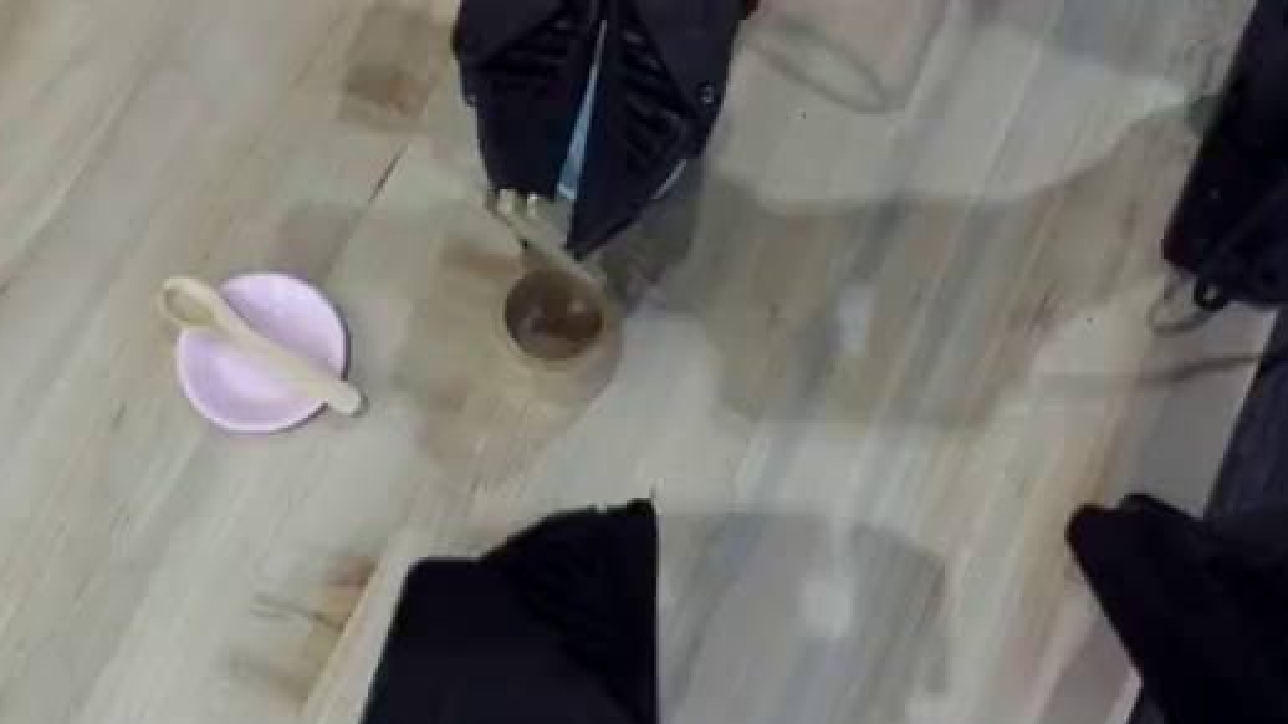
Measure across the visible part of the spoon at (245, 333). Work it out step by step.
Real size ≈ 11.5 cm
Edges: (161, 288), (365, 398)
Size in pixels = √((365 − 161)² + (398 − 288)²) = 232 px
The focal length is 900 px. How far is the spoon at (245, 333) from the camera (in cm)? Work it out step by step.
Distance from the camera = focal length × real size / size in pixels = 900 × 11.5 / 232 = 44.6 cm
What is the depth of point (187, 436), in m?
0.437
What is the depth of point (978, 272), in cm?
47.0
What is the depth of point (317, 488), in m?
0.436
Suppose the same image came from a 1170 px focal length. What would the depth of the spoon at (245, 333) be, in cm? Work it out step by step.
Distance from the camera = focal length × real size / size in pixels = 1170 × 11.5 / 232 = 58.0 cm
